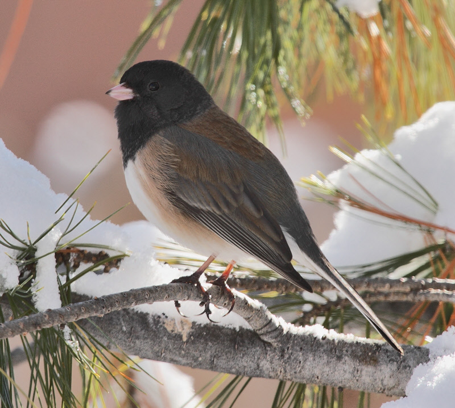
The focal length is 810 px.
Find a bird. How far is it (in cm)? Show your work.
Pixel: (215, 182)
Edges: (119, 84), (401, 353)
Size in the image = sqrt((401 - 119)^2 + (353 - 84)^2) = 390 px
True size: about 14.0 cm
Distance from the camera = focal length * true size / size in the image = 810 * 14.0 / 390 = 29.1 cm
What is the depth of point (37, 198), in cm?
23.8
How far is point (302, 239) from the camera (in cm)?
28.7
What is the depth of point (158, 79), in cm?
30.4
